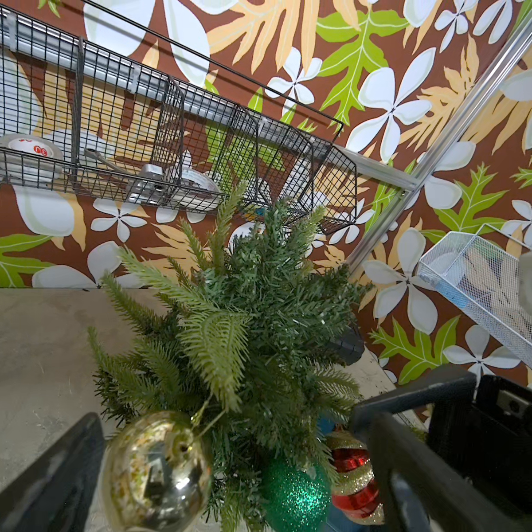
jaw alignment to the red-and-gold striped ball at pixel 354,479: 9 cm right and 16 cm down
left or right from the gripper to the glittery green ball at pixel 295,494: right
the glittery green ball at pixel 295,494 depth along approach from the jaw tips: 6 cm
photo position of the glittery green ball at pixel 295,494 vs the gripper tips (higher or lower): lower
